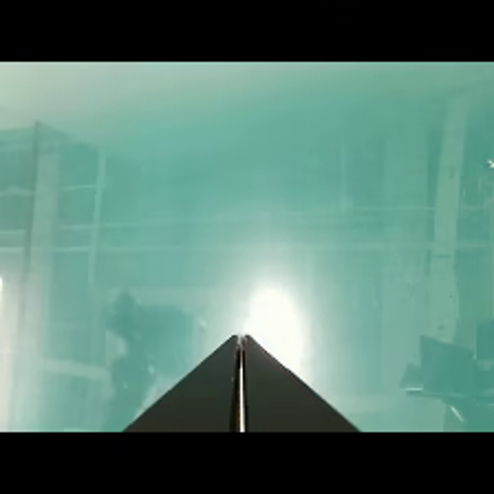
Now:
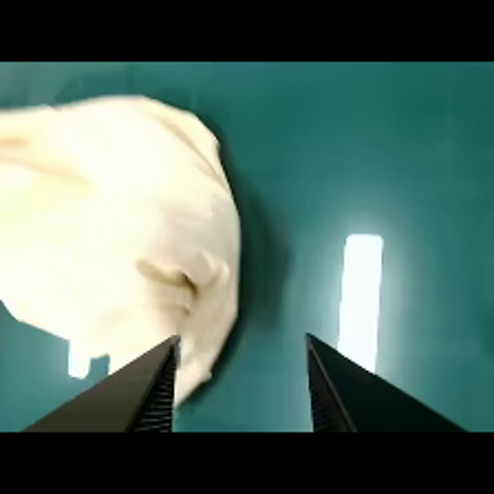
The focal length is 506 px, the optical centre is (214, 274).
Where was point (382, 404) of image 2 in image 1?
on the gripper
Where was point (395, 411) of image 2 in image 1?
on the gripper
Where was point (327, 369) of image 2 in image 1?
on the gripper
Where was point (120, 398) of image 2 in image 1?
on the gripper
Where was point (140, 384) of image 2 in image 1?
on the gripper
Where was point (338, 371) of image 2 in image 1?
on the gripper
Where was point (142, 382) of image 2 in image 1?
on the gripper
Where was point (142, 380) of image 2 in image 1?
on the gripper
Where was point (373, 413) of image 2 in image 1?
on the gripper
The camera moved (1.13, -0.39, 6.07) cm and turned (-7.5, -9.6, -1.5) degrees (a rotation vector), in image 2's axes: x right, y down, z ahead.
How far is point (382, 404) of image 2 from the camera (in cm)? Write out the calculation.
In image 1: it moves with the camera, so can't triangulate
Estimated depth ≈ 11.3 cm
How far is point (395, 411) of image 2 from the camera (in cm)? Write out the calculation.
In image 1: it moves with the camera, so can't triangulate
Estimated depth ≈ 10.9 cm
